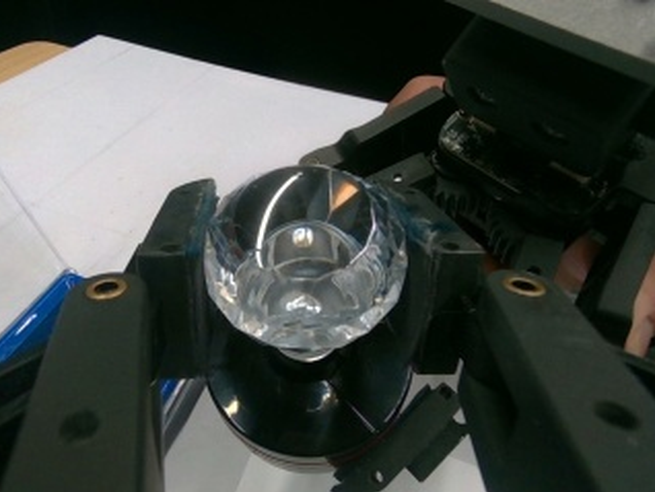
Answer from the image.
Side to side, the width of the faceted crystal knob is about four centimetres.
